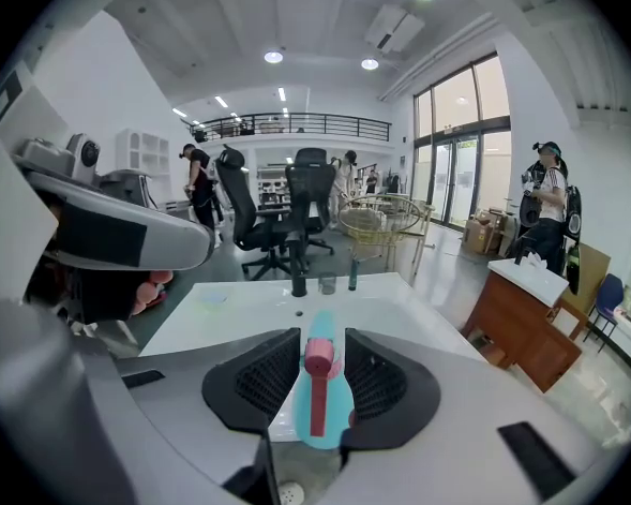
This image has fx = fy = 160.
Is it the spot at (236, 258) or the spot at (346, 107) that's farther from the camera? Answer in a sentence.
Checking the spot at (236, 258) against the spot at (346, 107), the farther from the camera turns out to be the spot at (346, 107).
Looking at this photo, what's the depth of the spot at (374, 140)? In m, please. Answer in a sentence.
The estimated depth of the spot at (374, 140) from the camera is 4.83 meters.
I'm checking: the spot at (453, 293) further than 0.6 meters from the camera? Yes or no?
yes
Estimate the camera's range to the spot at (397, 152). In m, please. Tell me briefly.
The scene depth at the spot at (397, 152) is 4.68 meters.
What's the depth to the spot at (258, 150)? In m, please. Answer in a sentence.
The spot at (258, 150) appears at a camera distance of 4.84 meters.
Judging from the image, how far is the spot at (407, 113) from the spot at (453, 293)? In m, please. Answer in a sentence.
In the real scene, the spot at (407, 113) and the spot at (453, 293) are separated by 5.75 meters, point to point.
